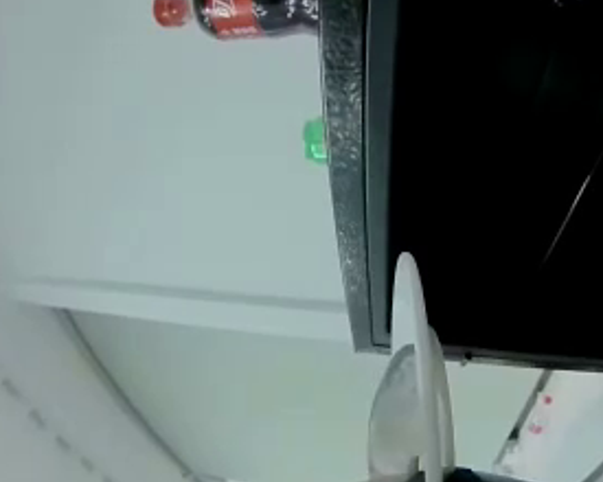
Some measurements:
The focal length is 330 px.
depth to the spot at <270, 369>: 1242 millimeters
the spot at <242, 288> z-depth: 830 millimeters
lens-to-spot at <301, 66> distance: 518 millimeters
